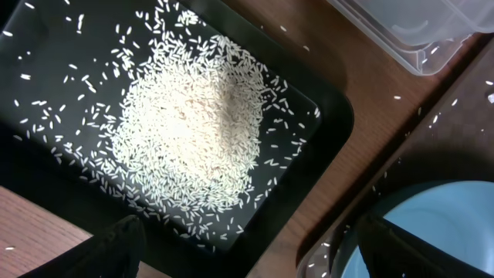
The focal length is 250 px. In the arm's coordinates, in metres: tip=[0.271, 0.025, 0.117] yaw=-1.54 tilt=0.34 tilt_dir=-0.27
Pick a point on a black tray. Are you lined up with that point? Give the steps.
Black tray: pixel (328, 112)
Going straight down, the gripper lands at: (233, 159)
Offset right in the image ≈ 0.081 m
Offset up in the image ≈ 0.042 m
Image right, in the arm's axes = (cos(yaw), sin(yaw)) = (cos(-1.54), sin(-1.54)) = (0.031, -1.000)
Image up, in the arm's axes = (-sin(yaw), cos(yaw)) = (1.000, 0.031)
Move = offset right * image right + offset up * image up = 0.081 * (0.031, -1.000) + 0.042 * (1.000, 0.031) = (0.045, -0.080) m
Goal = tip + move = (0.271, 0.025) + (0.045, -0.080) = (0.316, -0.055) m
Distance to move = sqrt(0.045^2 + (-0.080)^2) = 0.092 m
Lined up (within 0.02 m)? 0.092 >= 0.02, so no
